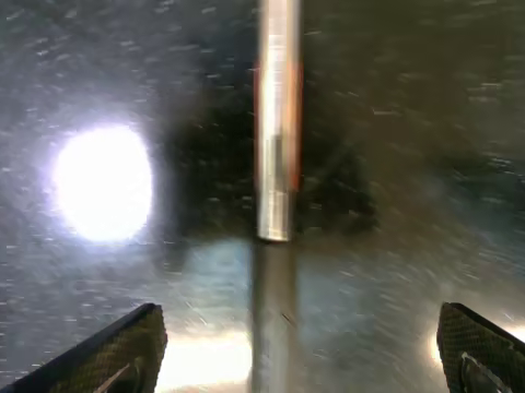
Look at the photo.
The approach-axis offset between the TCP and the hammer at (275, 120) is 2.3 cm.
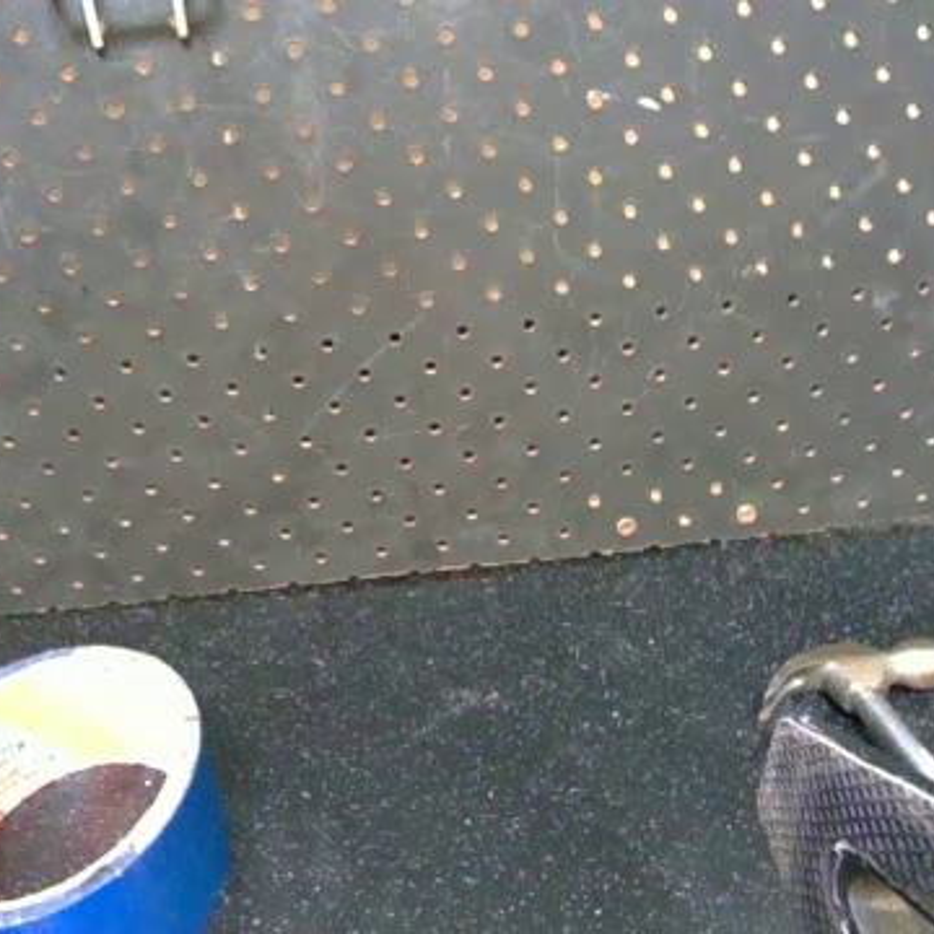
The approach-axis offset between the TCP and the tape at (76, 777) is 12.3 cm.
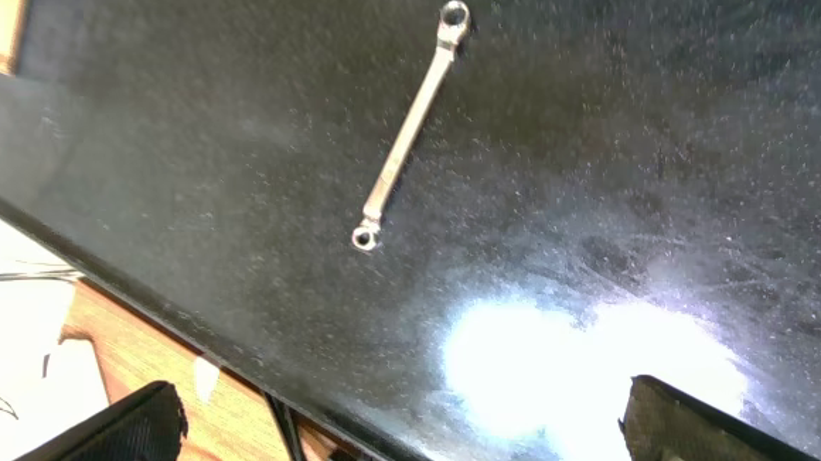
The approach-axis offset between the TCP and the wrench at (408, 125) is 28.9 cm.
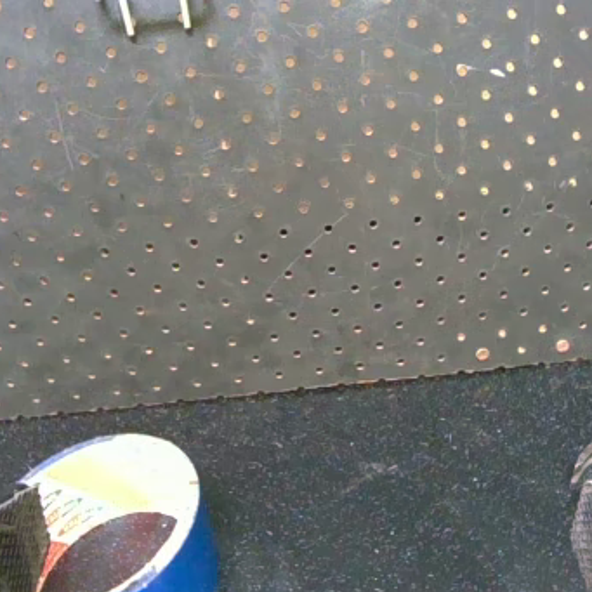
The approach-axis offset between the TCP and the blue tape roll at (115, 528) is 12.0 cm.
